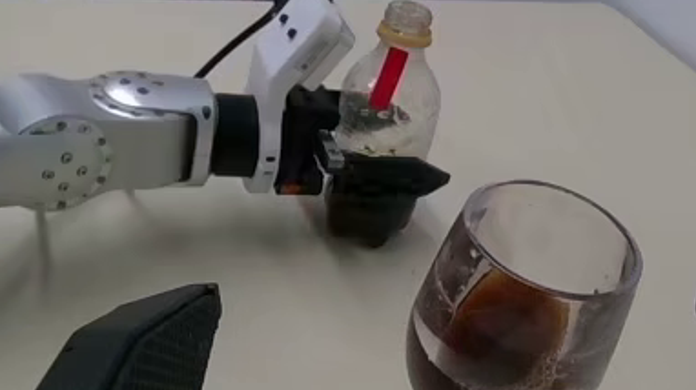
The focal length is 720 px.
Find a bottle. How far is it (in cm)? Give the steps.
Pixel: (390, 95)
Endpoints: (385, 155), (399, 0)
Size in pixels = sqrt((399 - 385)**2 + (155 - 0)**2) = 156 px
Physical size ~ 9.1 cm
Depth = focal length * physical size / size in pixels = 720 * 9.1 / 156 = 42.0 cm
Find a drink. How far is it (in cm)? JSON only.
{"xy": [492, 387], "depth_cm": 22.9}
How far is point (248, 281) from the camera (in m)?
0.428
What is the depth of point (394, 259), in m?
0.468
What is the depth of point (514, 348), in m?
0.221
